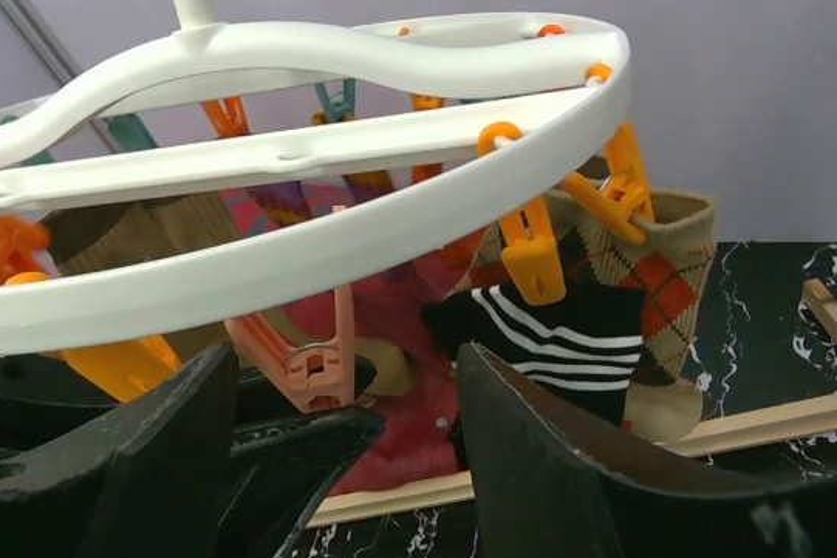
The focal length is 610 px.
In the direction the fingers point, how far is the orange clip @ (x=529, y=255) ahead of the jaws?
Roughly 1.1 in
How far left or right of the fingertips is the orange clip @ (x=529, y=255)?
2.0 in right
